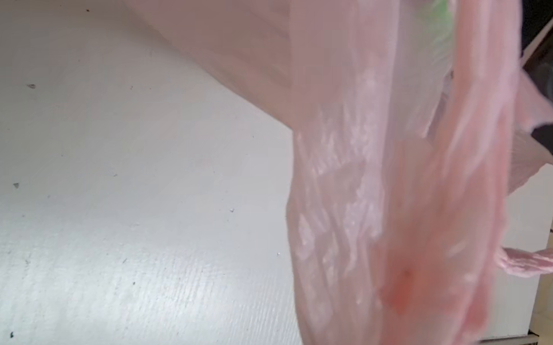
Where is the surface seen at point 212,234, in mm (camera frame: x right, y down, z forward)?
(-40, 38, 257)

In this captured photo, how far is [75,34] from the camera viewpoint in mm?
202

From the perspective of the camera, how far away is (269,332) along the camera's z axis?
29.4cm

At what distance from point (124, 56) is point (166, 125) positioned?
4.0 centimetres

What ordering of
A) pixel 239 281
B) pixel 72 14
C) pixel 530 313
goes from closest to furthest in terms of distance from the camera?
pixel 72 14 → pixel 239 281 → pixel 530 313

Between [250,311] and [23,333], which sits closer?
[23,333]

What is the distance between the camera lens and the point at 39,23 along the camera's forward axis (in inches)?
7.63

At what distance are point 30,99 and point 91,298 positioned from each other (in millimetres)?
101

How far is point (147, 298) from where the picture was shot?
9.41 inches

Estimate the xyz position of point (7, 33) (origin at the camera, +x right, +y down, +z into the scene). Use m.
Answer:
(-0.119, -0.059, 0.188)

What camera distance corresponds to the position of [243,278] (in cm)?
27.5

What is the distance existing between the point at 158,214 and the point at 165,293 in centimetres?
4.7

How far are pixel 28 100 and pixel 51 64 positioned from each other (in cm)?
1.9

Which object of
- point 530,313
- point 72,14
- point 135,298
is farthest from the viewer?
point 530,313

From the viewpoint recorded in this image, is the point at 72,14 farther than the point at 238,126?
No

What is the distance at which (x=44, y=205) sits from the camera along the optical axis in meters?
0.205

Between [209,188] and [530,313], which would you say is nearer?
[209,188]

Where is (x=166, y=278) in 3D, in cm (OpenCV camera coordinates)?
(-6.5, 6.0, 24.4)

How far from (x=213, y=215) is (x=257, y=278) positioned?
5.9cm

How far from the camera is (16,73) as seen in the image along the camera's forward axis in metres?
0.192

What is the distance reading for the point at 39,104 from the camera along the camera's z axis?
19.8 cm

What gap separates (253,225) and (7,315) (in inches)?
5.42

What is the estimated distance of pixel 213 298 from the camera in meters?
0.264
